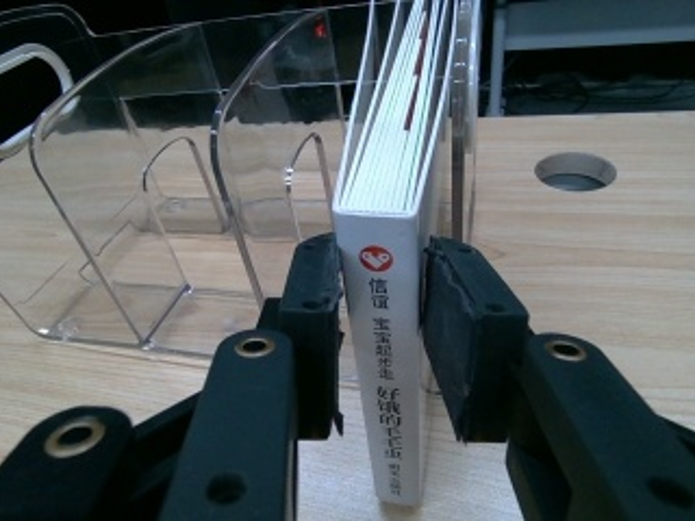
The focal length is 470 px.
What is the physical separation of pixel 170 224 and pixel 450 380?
0.294 metres

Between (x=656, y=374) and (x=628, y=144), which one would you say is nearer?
(x=656, y=374)

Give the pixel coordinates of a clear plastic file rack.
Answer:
(100,218)

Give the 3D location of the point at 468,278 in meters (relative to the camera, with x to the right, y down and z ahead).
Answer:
(0.022, 0.003, 0.084)

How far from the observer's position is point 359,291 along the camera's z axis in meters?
0.100

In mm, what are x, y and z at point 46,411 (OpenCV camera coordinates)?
(-150, 75, 232)

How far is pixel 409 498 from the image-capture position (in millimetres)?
168

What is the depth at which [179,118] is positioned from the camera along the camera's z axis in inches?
10.38

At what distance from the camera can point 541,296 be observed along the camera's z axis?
239mm

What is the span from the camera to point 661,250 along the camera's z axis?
25.0 cm

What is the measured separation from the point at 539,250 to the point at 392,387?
0.174 metres

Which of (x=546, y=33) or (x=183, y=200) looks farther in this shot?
(x=546, y=33)

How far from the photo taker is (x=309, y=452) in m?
0.195

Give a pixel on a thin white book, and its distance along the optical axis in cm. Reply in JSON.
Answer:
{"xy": [389, 359], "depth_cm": 11.5}

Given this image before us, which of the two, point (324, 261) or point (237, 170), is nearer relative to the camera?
point (324, 261)

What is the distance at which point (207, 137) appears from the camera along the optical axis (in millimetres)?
287

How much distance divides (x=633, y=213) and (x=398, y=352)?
23.1cm

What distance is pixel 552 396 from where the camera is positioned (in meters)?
0.062

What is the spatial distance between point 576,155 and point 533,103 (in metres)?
1.698
